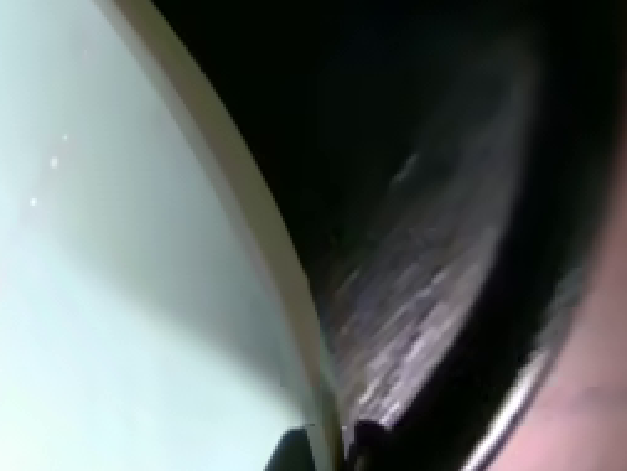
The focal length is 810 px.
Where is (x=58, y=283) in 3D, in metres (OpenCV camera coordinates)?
(-0.036, 0.007, 0.116)

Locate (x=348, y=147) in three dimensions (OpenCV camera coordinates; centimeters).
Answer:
(0.7, -1.9, 16.8)

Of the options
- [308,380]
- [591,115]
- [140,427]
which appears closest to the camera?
[308,380]

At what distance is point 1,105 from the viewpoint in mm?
112

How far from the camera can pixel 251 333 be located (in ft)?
0.34

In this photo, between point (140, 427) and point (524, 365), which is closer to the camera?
point (140, 427)

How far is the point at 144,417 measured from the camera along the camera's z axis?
0.12 meters

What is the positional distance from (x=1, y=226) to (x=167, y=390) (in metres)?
0.04

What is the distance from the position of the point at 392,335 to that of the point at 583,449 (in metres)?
0.05

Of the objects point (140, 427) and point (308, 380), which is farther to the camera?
point (140, 427)

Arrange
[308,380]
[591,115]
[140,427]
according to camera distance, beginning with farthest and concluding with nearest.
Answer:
[591,115]
[140,427]
[308,380]

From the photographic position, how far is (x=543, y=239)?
163 millimetres

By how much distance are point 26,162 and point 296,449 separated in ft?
0.19

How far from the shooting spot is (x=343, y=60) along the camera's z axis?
162 mm

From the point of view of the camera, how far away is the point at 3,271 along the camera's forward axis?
0.392ft

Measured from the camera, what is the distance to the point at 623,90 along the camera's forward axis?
0.490 feet

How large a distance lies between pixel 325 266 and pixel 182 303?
7.4cm

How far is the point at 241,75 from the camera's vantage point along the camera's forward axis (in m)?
0.17

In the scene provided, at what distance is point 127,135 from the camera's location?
104mm

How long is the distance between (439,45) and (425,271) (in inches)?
1.87

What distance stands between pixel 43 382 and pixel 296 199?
0.235ft

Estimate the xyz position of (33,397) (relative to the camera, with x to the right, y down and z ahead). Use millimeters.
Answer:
(-42, 24, 123)

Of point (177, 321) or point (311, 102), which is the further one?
point (311, 102)
